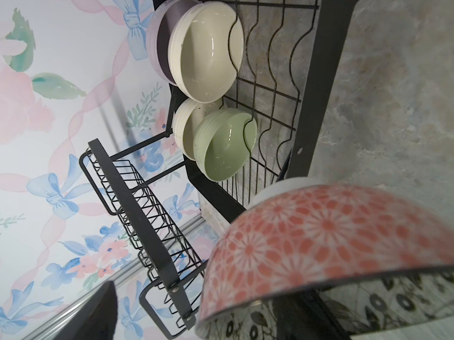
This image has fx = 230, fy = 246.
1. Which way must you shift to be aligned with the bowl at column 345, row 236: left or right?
Right, that's it.
